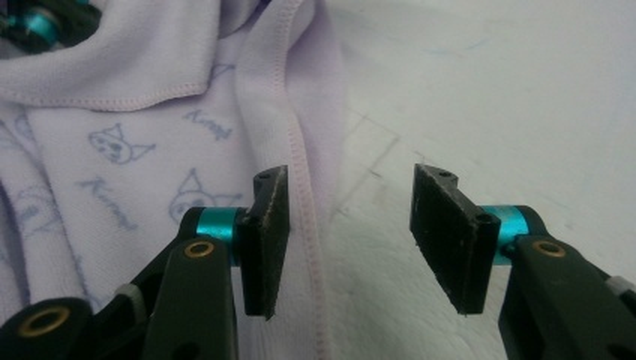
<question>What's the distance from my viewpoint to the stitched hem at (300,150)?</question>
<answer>118 mm</answer>
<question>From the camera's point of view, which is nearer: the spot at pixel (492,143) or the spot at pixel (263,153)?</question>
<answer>The spot at pixel (263,153)</answer>
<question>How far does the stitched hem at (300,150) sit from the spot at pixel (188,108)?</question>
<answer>77 mm</answer>
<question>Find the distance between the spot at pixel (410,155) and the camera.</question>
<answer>149 mm</answer>
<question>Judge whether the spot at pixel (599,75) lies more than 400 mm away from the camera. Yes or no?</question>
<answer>No</answer>
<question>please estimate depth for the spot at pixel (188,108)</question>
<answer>162 mm</answer>
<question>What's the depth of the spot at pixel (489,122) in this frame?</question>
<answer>157 mm</answer>
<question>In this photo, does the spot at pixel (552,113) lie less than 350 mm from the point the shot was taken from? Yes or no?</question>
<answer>Yes</answer>
